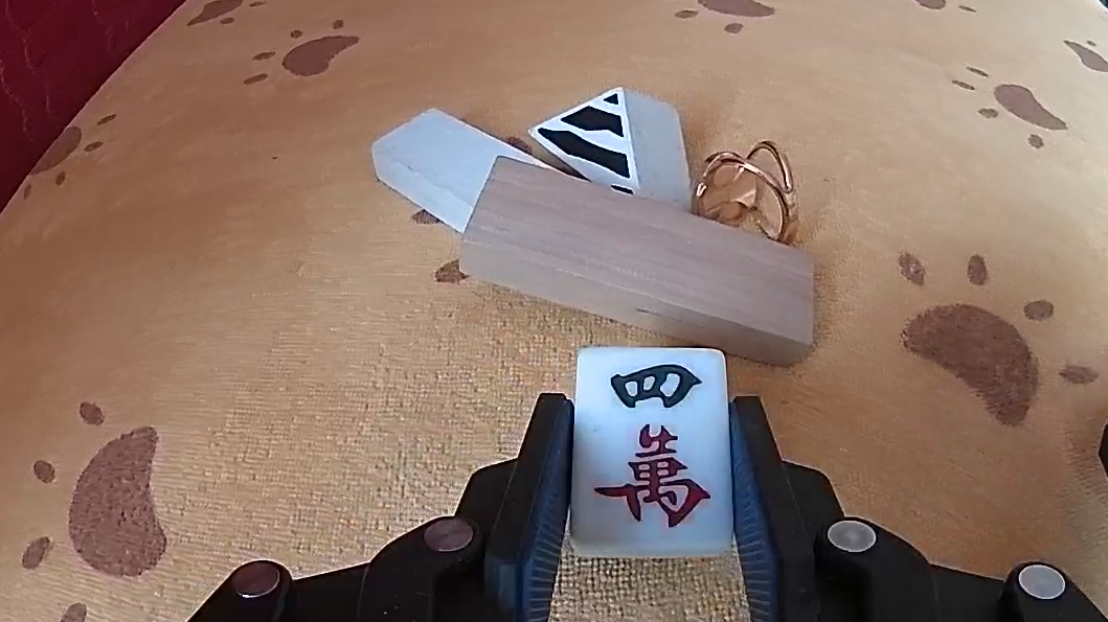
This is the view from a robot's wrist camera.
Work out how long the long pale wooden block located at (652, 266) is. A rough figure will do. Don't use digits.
nine centimetres

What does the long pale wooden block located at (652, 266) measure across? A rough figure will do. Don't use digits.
three centimetres

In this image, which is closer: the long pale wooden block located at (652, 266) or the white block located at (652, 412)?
the white block

